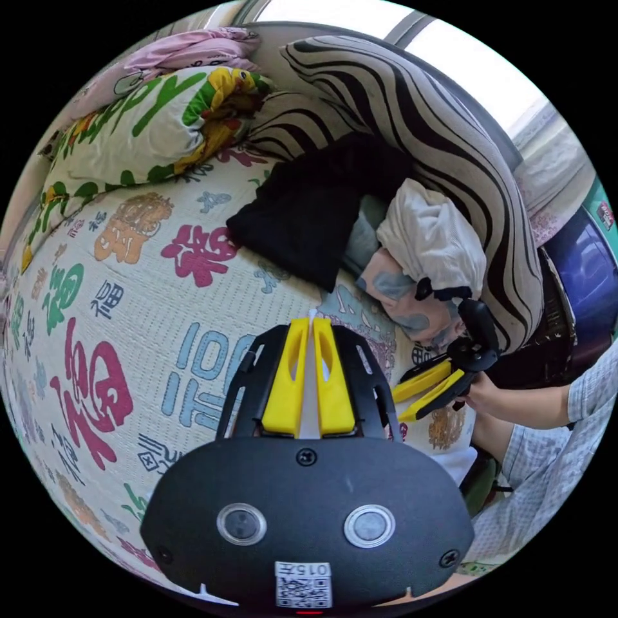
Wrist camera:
Operator: Which is closer to the camera if you compare the surface at <457, 217> and the surface at <381, 313>?
Robot: Closer: the surface at <457, 217>
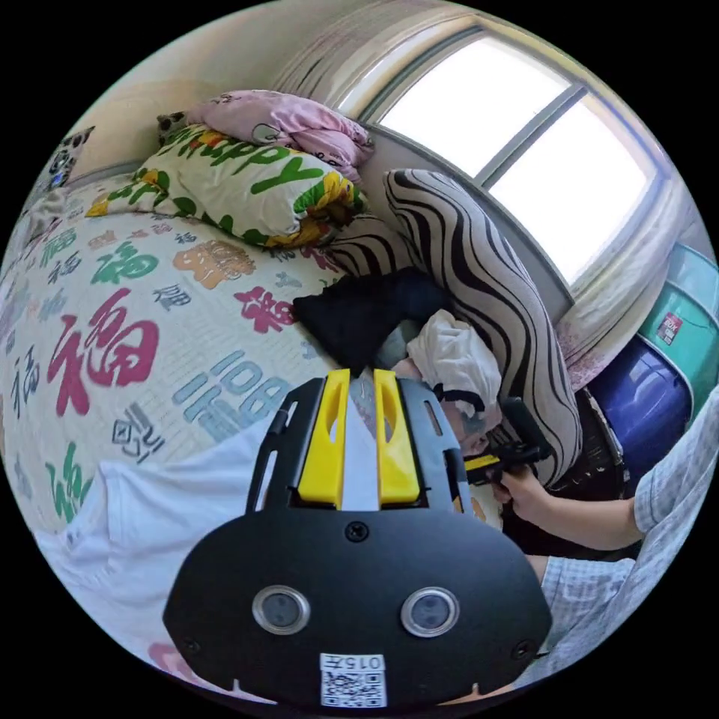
Operator: Which is closer to the camera if you compare the surface at <367, 492> and the surface at <385, 239>?
Robot: Closer: the surface at <367, 492>
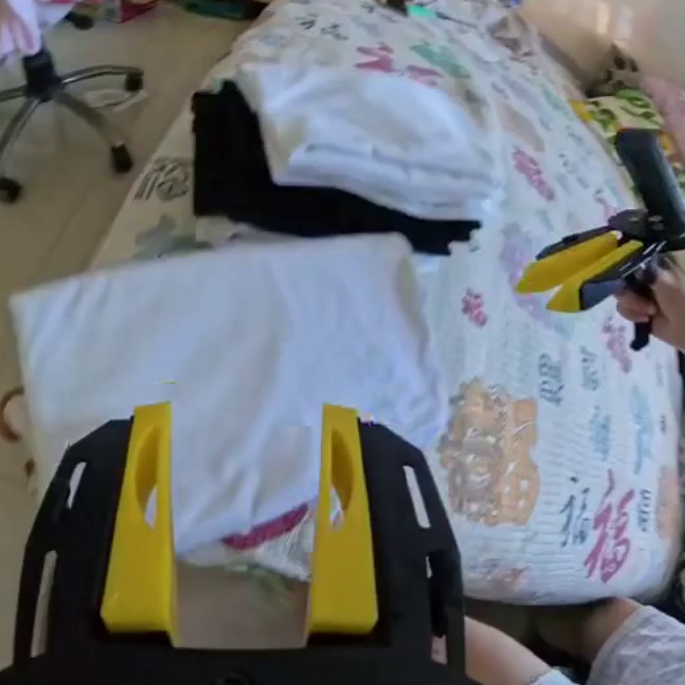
Operator: Which is closer to the camera if you compare the surface at <36, 580> and the surface at <439, 108>?
Robot: Closer: the surface at <36, 580>
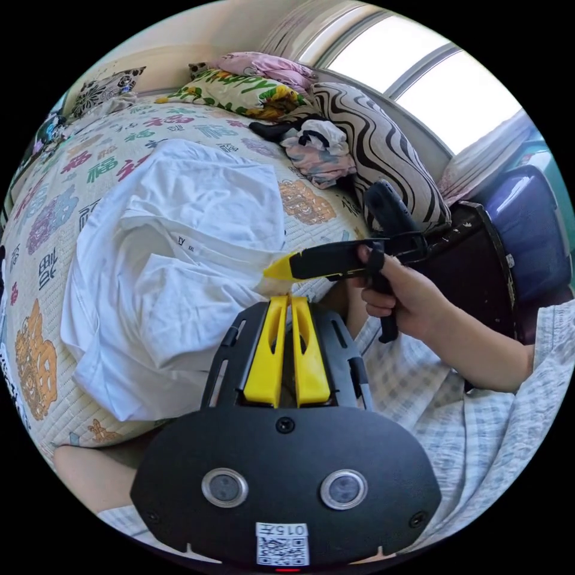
Operator: Which is closer to the camera if you compare the surface at <257, 147> and the surface at <167, 243>?
Robot: Closer: the surface at <167, 243>
